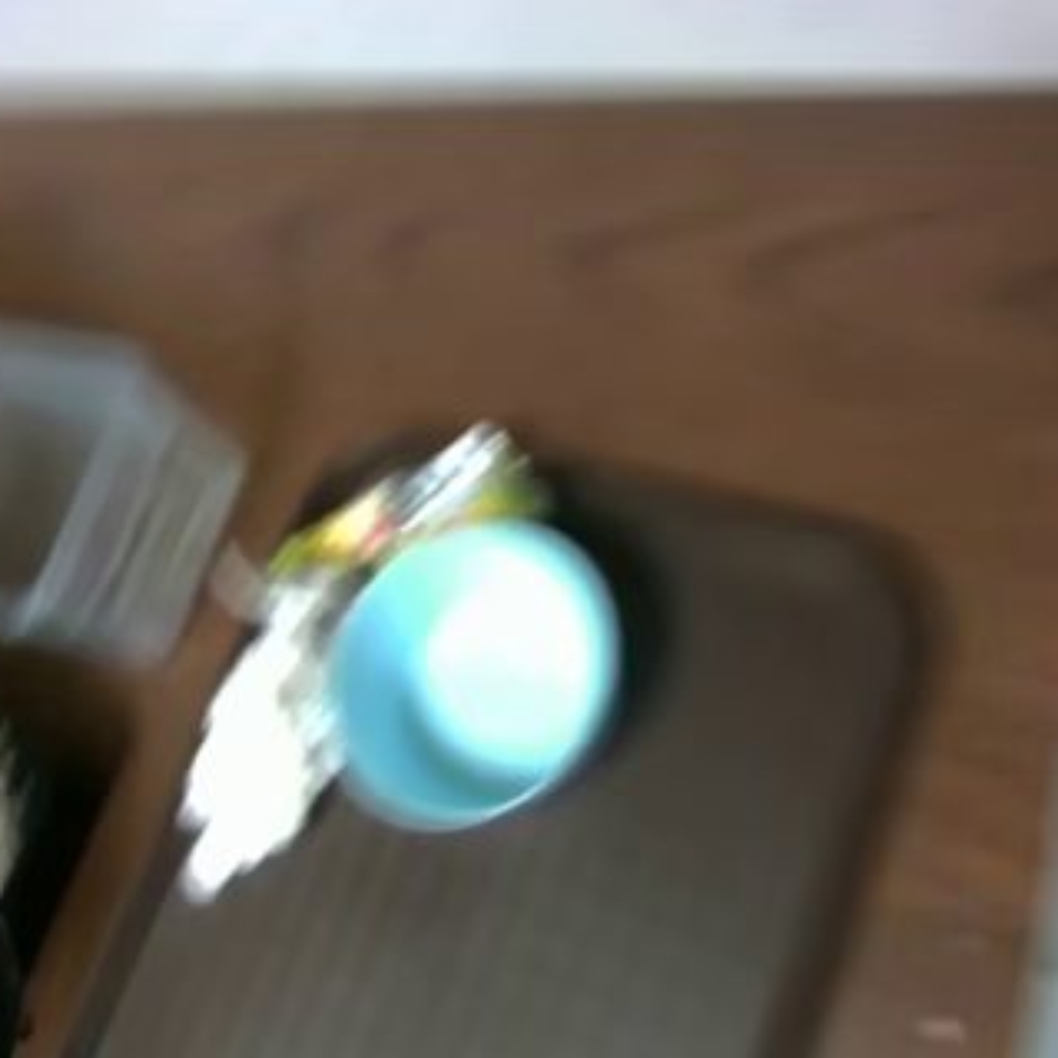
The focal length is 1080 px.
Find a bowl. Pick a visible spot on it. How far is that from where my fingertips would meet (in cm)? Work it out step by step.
Where the fingertips would meet: at (521, 987), depth ≈ 9.5 cm
Bowl: at (479, 651), depth ≈ 47.0 cm
Forward = object depth - fingertip depth = 47.0 - 9.5 = 37.5 cm
Right of the fingertips ≈ -1.9 cm
Down from the fingertips ≈ -0.9 cm
Total distance = √(forward² + right² + down²) = √(37.5² + (-1.9)² + (-0.9)²) = 37.6 cm
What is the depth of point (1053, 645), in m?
0.390
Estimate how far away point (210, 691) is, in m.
0.531
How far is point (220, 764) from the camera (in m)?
0.488
